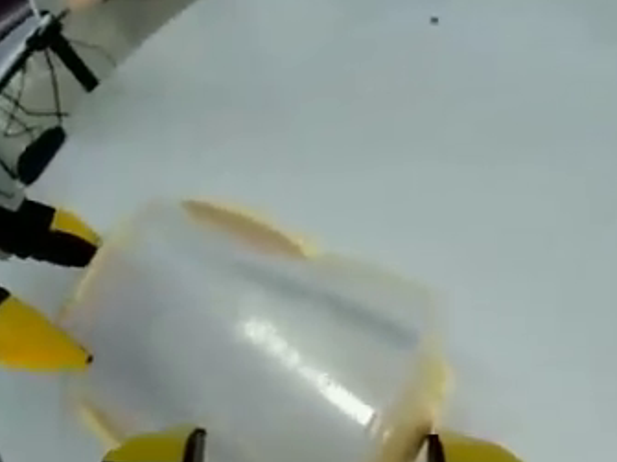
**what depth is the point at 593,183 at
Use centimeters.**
19.7

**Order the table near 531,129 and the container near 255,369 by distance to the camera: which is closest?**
container

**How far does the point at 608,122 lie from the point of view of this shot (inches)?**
8.5

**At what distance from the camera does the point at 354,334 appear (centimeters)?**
19.6

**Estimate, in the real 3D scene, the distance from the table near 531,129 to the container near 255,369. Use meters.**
0.237

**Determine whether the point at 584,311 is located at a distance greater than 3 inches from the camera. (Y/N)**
Y

